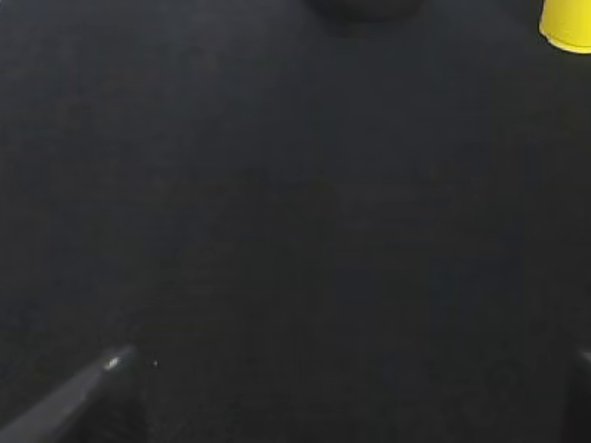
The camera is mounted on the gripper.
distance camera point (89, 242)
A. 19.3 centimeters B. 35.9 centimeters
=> B
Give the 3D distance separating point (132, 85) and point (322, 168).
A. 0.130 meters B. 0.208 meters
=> A
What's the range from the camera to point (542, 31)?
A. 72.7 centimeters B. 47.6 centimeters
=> B
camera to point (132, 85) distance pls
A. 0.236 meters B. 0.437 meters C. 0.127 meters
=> B
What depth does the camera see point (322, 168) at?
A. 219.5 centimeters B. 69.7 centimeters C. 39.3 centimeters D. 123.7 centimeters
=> C
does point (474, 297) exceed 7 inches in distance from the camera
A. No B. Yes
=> B
